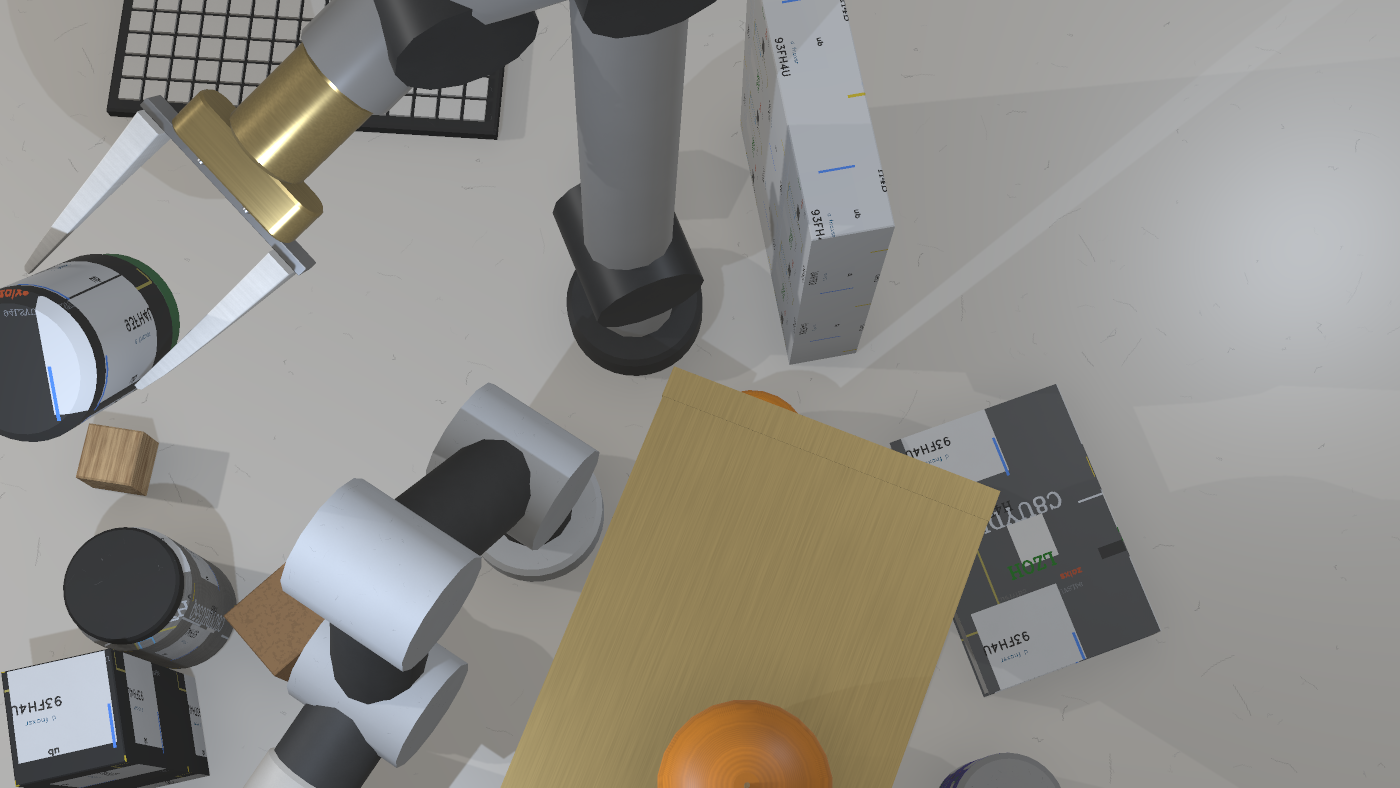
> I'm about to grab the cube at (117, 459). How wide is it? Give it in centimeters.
5.0 cm.
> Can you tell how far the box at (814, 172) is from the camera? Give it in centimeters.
108.7 cm.
